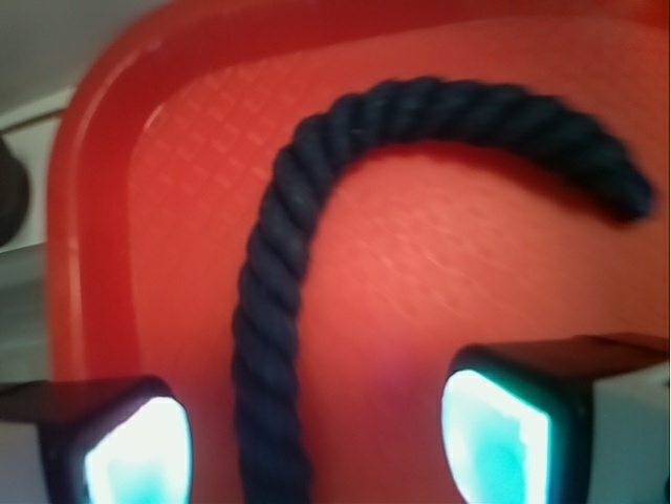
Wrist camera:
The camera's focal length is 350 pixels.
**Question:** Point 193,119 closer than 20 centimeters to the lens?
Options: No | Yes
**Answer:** Yes

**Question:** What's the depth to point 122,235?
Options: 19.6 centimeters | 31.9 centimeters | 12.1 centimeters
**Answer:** 12.1 centimeters

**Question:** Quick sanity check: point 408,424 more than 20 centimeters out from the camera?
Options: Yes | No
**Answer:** No

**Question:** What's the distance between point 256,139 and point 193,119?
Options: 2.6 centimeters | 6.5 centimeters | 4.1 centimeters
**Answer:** 2.6 centimeters

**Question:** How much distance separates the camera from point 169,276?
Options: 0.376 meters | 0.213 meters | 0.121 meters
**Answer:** 0.121 meters

